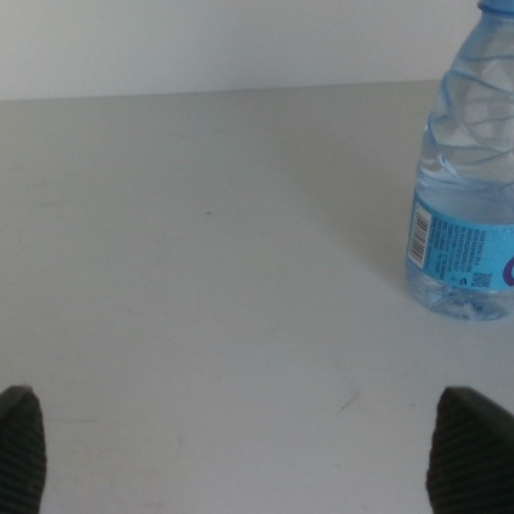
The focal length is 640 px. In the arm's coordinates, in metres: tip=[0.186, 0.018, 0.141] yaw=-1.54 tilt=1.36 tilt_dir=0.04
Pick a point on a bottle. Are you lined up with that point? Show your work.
Bottle: pixel (496, 147)
Where the gripper would land if it went straight down: below the image
Offset right in the image ~ 0.117 m
Offset up in the image ~ 0.178 m
Image right, in the arm's axes = (cos(yaw), sin(yaw)) = (cos(-1.54), sin(-1.54)) = (0.031, -1.000)
Image up, in the arm's axes = (-sin(yaw), cos(yaw)) = (1.000, 0.031)
Move = offset right * image right + offset up * image up = 0.117 * (0.031, -1.000) + 0.178 * (1.000, 0.031) = (0.182, -0.111) m
New position = tip + move = (0.186, 0.018) + (0.182, -0.111) = (0.368, -0.093) m
Length of the move = sqrt(0.182**2 + (-0.111)**2) = 0.213 m
Lined up (within 0.02 m)? 0.213 >= 0.02, so no
